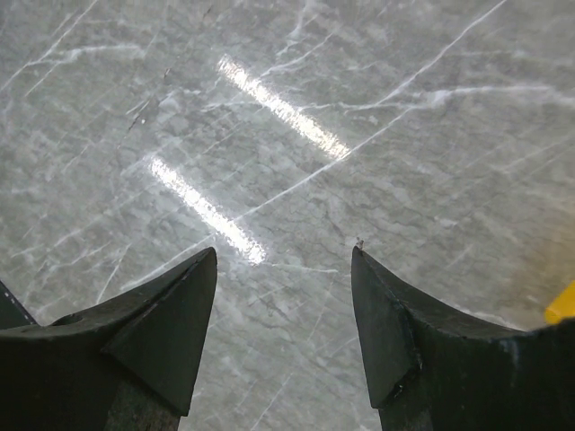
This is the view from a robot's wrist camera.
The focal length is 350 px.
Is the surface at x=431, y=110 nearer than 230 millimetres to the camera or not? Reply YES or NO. NO
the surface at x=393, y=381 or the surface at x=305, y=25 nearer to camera surface at x=393, y=381
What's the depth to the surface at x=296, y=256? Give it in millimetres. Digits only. 318
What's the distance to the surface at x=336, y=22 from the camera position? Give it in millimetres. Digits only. 314
